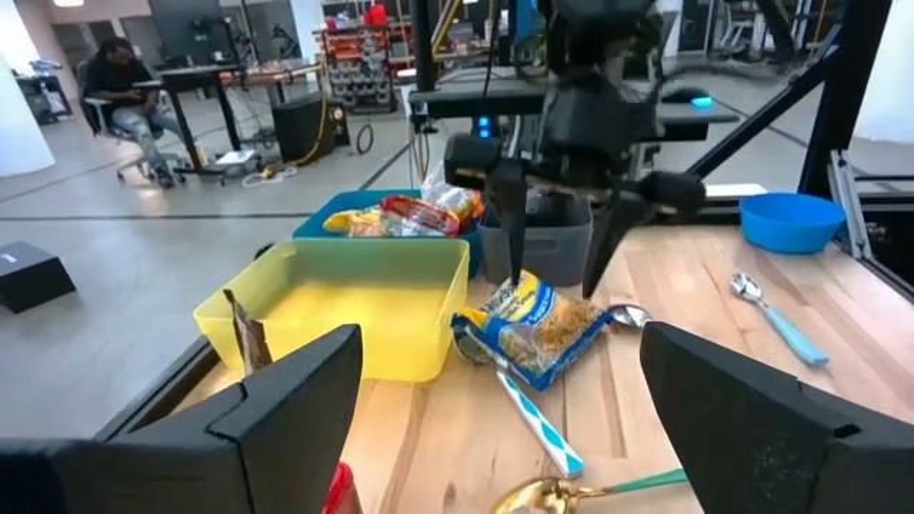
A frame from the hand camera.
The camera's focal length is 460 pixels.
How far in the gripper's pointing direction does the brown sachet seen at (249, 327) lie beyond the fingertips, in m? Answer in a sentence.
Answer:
Along where the gripper points, the separation between its tips and the brown sachet seen at (249, 327) is 0.204 metres.
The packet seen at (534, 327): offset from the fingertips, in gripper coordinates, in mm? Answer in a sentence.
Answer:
In the end effector's own frame, reaching the packet seen at (534, 327) takes a move of 58 millimetres right, 151 millimetres down and 290 millimetres forward.
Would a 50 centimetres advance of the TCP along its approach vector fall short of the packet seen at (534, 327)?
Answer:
no
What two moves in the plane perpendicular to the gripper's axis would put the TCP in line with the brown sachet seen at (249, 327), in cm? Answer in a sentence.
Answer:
In the gripper frame, pointing the fingers straight at the brown sachet seen at (249, 327) calls for a shift of 16.6 centimetres left and 10.5 centimetres down.
